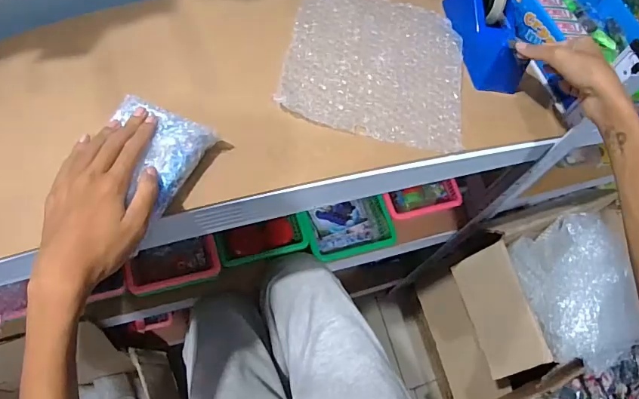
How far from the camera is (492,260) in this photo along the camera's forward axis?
26.16 inches

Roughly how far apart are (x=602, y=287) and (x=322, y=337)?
415mm

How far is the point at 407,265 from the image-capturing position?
0.996 m

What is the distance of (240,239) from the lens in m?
0.672

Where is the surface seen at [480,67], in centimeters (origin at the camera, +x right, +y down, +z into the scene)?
(19.0, -16.1, 51.8)

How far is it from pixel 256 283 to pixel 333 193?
255 millimetres

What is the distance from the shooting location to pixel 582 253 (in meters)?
0.594

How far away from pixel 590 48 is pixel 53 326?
1.765 feet

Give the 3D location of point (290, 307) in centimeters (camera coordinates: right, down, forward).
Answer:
(-3.8, 13.9, 58.5)

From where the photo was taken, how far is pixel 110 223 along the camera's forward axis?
33.1 centimetres

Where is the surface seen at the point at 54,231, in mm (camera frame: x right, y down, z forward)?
(-205, 21, 317)

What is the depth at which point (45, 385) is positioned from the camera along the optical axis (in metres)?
0.276

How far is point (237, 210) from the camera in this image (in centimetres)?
43.4

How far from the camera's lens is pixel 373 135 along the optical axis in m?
0.467

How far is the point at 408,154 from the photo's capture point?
0.465 metres

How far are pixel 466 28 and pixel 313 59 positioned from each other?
20.5 centimetres
